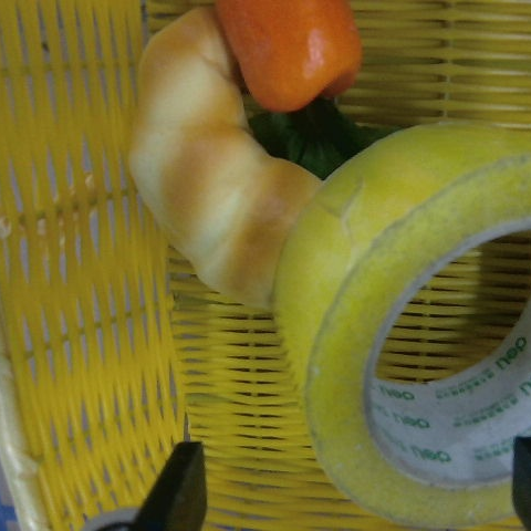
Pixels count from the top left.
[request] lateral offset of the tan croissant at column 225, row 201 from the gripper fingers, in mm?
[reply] left by 40
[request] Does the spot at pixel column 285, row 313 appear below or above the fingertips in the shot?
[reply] above
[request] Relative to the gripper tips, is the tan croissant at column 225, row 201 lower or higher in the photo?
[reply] higher
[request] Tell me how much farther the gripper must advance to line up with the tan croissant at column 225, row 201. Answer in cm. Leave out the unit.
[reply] 0.8
